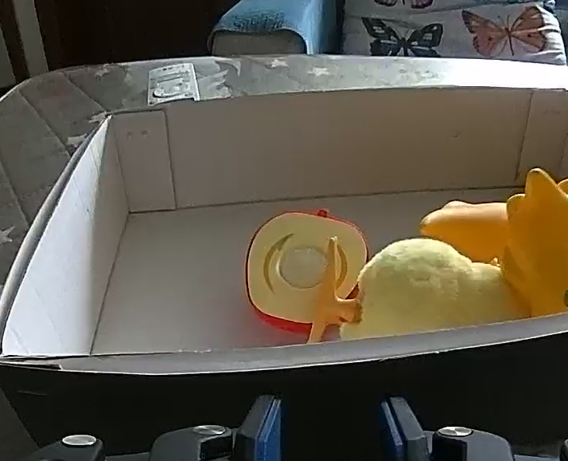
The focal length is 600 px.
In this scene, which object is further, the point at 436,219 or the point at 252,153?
the point at 252,153

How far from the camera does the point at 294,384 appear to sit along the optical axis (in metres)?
0.165

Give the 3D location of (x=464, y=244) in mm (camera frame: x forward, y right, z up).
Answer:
(242, 76, -6)

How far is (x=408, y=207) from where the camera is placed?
1.097 feet

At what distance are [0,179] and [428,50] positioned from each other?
1.253 metres

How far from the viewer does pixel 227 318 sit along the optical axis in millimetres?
271

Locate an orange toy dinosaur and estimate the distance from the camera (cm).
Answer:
(563, 245), 19.1 cm

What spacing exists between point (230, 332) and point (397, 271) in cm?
9.1

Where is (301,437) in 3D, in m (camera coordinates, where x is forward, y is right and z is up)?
(0.183, 0.005, -0.067)

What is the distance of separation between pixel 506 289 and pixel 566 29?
5.625 feet

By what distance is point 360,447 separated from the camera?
190mm

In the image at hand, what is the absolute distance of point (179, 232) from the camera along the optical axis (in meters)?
0.329

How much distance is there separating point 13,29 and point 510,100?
7.661 ft

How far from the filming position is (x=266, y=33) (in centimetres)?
120.2

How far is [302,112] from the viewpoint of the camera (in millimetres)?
319

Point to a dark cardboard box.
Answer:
[248, 380]

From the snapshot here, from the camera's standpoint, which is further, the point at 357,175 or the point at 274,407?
the point at 357,175

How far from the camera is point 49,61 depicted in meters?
2.244

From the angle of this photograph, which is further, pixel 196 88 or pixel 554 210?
pixel 196 88

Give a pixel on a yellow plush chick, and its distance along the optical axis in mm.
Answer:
[427,289], 201 mm
